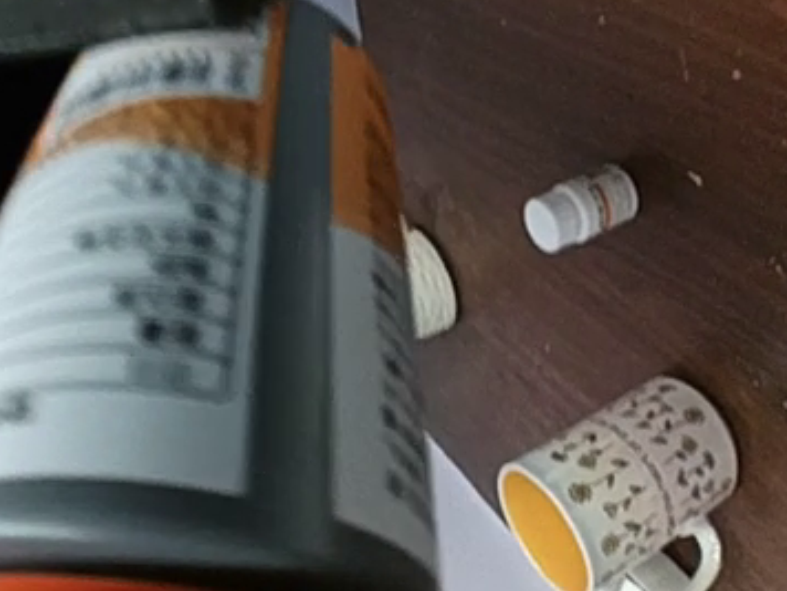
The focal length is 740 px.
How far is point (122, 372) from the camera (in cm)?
5.6
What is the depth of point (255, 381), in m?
0.06
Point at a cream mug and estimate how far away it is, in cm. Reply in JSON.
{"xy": [631, 481], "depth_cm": 36.2}
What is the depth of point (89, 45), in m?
0.09
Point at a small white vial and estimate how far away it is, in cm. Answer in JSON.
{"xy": [580, 206], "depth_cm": 37.6}
